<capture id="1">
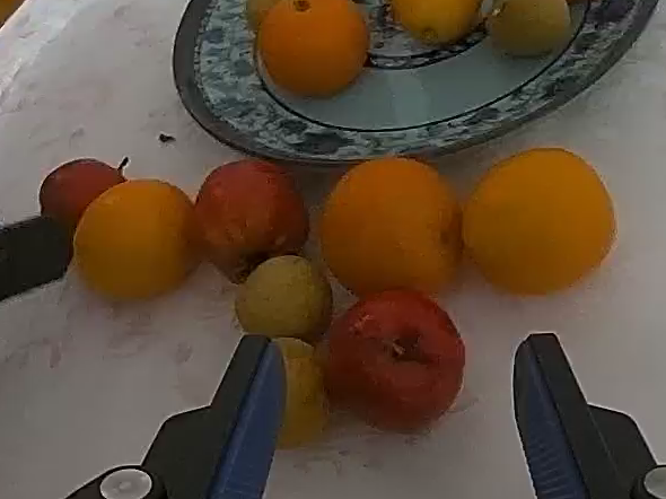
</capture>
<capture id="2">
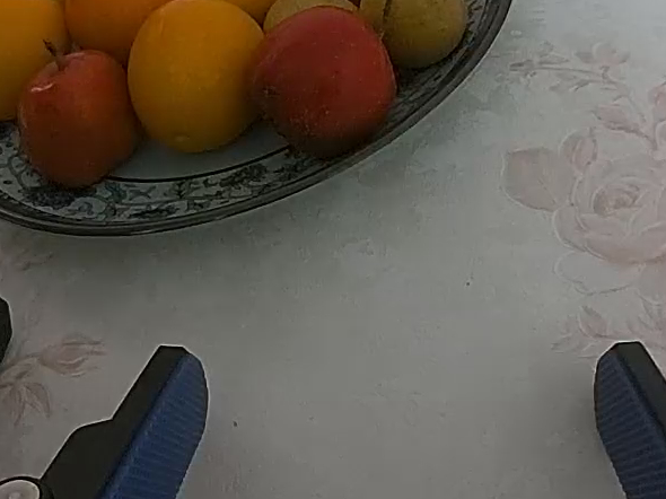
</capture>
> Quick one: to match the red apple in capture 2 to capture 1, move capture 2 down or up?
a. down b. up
a.
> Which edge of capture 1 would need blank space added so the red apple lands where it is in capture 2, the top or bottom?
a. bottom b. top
a.
